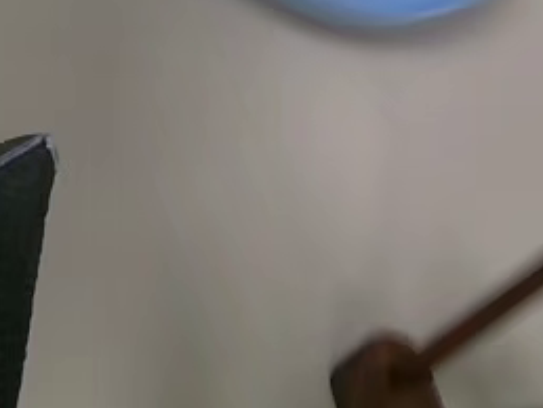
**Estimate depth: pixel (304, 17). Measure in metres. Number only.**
0.329

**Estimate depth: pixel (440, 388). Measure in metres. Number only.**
0.270

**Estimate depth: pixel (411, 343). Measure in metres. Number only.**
0.274

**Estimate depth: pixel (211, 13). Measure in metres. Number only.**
0.308

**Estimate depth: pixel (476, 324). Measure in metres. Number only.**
0.239

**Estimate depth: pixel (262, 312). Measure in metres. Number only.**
0.257

